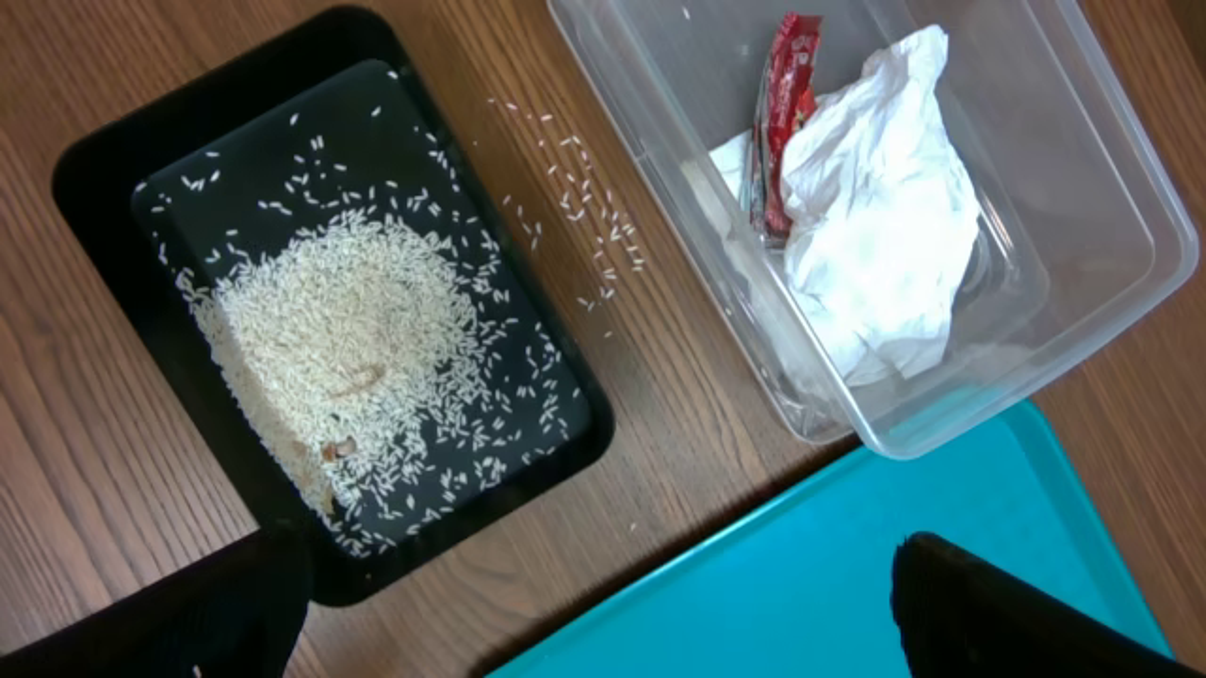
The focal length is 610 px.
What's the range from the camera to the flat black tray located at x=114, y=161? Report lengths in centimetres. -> About 32.1 cm.
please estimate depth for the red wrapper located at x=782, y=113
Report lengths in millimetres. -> About 341 mm.
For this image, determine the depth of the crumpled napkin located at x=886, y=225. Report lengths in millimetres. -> About 327 mm.
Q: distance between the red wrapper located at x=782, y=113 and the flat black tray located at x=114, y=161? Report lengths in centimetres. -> About 36.2 cm.
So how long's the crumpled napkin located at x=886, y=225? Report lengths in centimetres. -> About 16.6 cm.
